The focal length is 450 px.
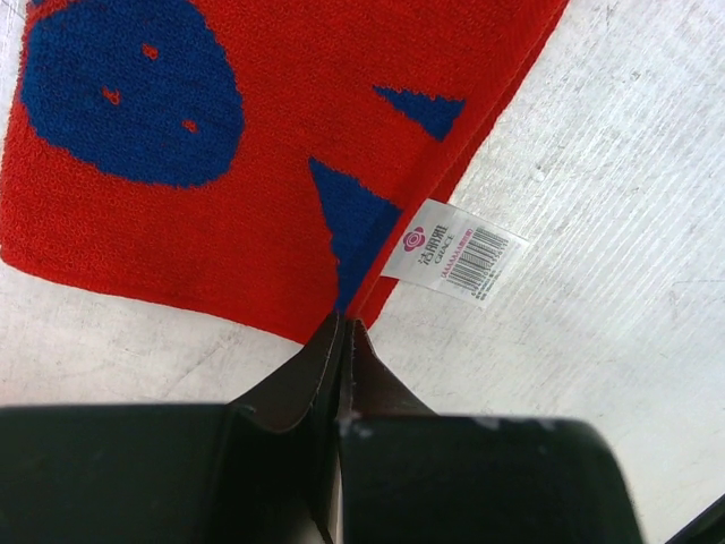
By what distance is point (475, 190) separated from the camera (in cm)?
14.7

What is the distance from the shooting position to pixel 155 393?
178mm

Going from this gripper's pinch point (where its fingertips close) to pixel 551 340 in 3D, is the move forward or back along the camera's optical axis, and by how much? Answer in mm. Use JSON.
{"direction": "forward", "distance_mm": 25}

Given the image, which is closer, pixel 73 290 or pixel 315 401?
pixel 315 401

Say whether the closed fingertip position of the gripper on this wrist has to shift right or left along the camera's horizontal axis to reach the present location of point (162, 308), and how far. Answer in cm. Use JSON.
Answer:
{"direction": "left", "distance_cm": 6.7}

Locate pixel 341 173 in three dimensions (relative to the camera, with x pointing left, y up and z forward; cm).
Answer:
(0.6, 3.2, 13.9)

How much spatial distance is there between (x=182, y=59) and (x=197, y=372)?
0.11 meters

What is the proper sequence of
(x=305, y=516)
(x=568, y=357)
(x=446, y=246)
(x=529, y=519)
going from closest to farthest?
(x=529, y=519) < (x=305, y=516) < (x=446, y=246) < (x=568, y=357)

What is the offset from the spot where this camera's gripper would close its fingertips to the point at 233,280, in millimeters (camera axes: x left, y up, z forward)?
(39, 16, 5)

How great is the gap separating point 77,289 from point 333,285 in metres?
0.09

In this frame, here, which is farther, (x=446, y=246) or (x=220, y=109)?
(x=446, y=246)

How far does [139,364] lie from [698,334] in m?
0.22

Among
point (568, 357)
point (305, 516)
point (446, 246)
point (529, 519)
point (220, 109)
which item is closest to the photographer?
point (529, 519)

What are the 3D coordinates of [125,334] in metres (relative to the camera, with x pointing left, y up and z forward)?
(0.088, -0.022, 0.166)

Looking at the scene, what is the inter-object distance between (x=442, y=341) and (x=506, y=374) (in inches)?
1.30

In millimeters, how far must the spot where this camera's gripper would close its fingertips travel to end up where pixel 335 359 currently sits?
45

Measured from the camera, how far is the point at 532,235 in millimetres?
155

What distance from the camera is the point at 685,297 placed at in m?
0.17

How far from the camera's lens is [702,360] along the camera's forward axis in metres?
0.18

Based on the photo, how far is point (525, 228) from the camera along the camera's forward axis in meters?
0.15

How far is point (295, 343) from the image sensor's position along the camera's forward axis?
17.0cm

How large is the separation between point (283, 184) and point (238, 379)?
3.25 inches

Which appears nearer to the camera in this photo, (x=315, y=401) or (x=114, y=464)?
(x=114, y=464)

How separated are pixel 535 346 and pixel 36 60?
0.19m

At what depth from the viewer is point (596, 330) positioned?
0.17 m

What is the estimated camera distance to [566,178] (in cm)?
14.6

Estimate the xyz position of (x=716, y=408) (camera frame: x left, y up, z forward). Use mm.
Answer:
(-158, -58, 195)
